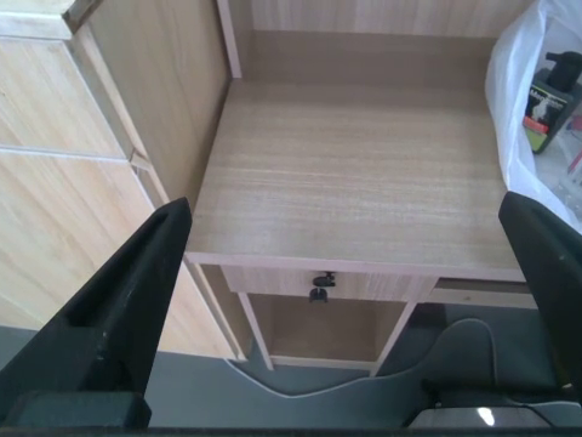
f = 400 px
(1) The bag located at (525, 158) — depth?
a: 1.898 m b: 0.435 m c: 0.909 m d: 3.967 m
Solution: b
(2) How much distance lies between the bag located at (525, 158) and the spot at pixel (286, 420), point to point?
a: 0.396 m b: 0.867 m
Solution: b
(3) What's the straight distance from the spot at pixel (85, 217) over to the spot at pixel (338, 72)?
a: 0.640 m b: 0.444 m c: 0.922 m d: 0.308 m
Solution: b
(4) how far the spot at pixel (381, 79) from the spot at pixel (445, 206)
a: 0.121 m b: 0.264 m
Solution: b
